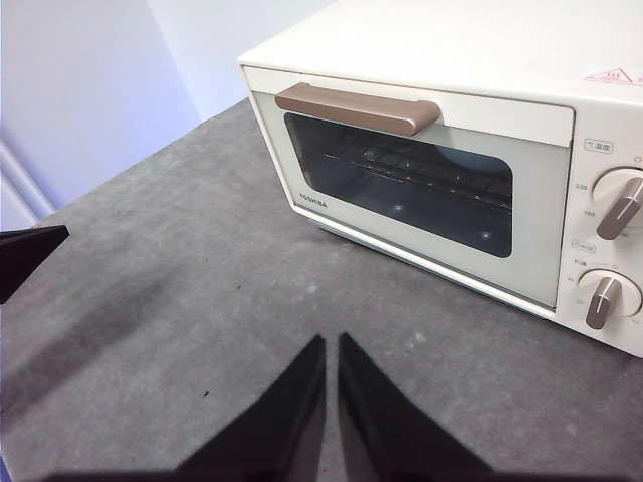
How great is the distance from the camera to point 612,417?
0.985 feet

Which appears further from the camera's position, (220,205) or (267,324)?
(220,205)

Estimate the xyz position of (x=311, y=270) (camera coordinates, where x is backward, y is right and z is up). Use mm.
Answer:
(-475, -18, -33)

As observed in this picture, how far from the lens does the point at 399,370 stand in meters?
0.364

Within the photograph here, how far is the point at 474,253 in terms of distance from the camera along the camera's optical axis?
0.353 meters

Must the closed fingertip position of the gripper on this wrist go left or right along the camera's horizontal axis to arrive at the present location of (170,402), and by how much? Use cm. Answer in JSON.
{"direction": "left", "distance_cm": 13.8}

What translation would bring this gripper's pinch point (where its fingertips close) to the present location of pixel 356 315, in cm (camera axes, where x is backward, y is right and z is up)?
(-29.2, 2.3, -4.0)

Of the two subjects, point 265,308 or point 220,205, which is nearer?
point 265,308

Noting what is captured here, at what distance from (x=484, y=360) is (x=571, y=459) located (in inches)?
3.36

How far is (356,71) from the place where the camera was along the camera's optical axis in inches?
12.40

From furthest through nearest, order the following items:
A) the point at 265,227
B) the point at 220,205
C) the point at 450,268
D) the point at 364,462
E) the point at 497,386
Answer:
the point at 220,205
the point at 265,227
the point at 450,268
the point at 497,386
the point at 364,462

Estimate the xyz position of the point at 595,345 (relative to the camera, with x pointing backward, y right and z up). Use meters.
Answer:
(-0.340, 0.198, -0.080)

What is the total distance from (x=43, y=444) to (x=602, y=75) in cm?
49.1

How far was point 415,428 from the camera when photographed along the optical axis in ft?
0.249

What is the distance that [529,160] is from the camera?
0.264 metres

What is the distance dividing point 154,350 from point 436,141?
329 millimetres

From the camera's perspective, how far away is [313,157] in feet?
1.418

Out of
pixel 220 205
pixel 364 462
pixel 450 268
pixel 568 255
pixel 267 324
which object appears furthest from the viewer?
pixel 220 205

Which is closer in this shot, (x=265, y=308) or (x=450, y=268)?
(x=450, y=268)

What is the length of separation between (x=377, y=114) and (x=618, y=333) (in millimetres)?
212

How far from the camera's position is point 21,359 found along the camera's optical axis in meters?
0.477

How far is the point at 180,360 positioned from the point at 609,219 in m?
0.363

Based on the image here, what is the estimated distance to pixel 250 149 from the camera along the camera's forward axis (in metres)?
0.719

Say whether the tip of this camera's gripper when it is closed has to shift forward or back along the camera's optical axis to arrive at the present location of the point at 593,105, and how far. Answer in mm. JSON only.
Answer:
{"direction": "forward", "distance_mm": 96}

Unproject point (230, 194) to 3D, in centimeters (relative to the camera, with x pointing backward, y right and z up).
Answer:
(-62.8, -13.7, 6.3)

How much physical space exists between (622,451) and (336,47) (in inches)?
13.57

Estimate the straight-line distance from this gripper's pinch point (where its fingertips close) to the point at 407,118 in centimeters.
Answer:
18.8
